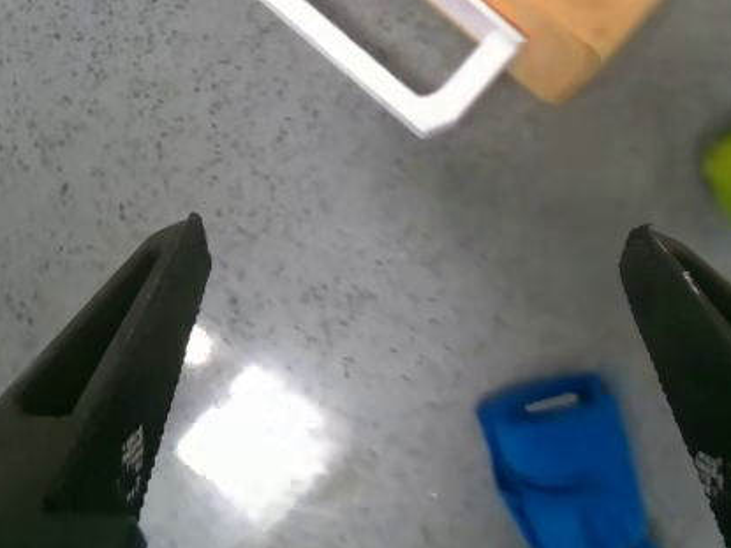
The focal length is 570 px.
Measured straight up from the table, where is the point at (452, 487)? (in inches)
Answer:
about 0.0 in
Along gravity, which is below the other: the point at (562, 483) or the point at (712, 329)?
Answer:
the point at (562, 483)
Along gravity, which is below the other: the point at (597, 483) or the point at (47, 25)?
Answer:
the point at (47, 25)
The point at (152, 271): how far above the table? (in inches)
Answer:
about 7.9 in
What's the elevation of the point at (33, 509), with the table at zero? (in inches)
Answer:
about 9.3 in
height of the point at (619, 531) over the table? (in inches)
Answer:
about 1.8 in
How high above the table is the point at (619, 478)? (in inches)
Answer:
about 1.8 in
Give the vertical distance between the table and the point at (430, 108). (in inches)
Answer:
about 1.7 in
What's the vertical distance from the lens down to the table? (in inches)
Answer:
about 11.7 in
